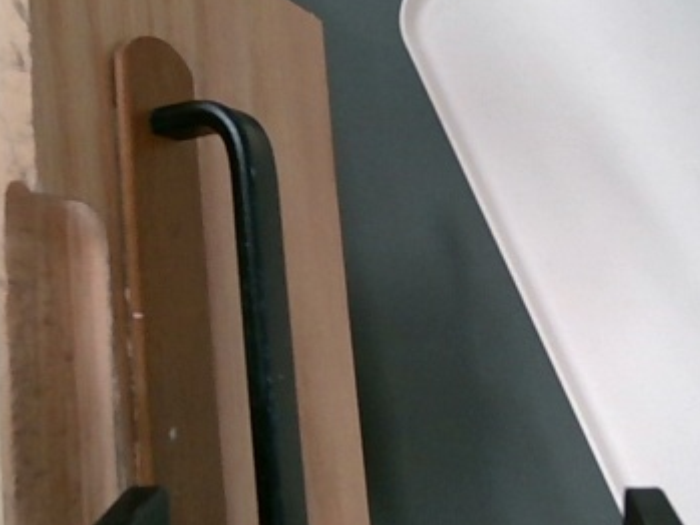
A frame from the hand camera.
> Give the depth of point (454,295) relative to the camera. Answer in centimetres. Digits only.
45.9
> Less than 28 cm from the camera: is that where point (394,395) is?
Nope
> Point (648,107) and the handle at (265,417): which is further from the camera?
point (648,107)
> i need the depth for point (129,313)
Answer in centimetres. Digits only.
18.1
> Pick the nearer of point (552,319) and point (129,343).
point (129,343)
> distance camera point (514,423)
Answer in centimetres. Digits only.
44.0
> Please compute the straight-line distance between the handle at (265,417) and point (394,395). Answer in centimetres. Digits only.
29.8
